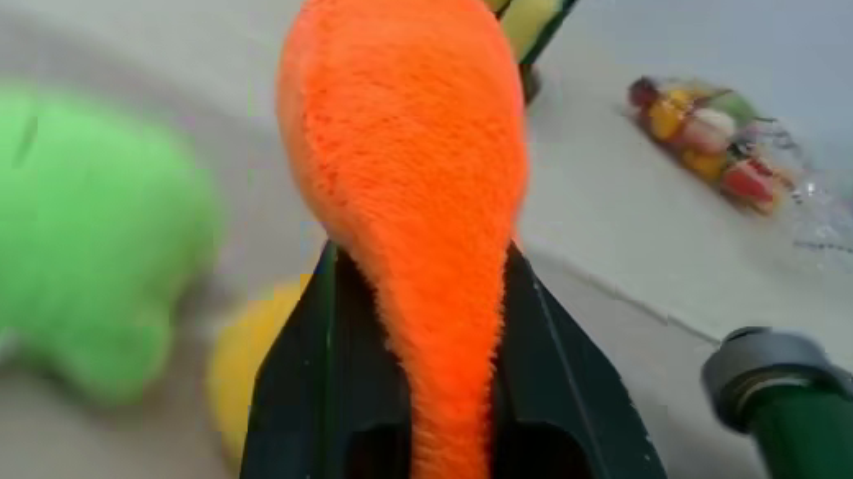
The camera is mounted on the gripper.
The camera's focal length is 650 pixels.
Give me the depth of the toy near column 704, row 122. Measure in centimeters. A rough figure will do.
The toy near column 704, row 122 lies at roughly 48 cm from the camera.
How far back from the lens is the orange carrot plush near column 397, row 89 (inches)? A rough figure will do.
The orange carrot plush near column 397, row 89 appears at a camera distance of 3 in.
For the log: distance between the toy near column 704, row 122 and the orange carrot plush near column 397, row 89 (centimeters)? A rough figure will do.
Going straight from the toy near column 704, row 122 to the orange carrot plush near column 397, row 89 covers 48 cm.
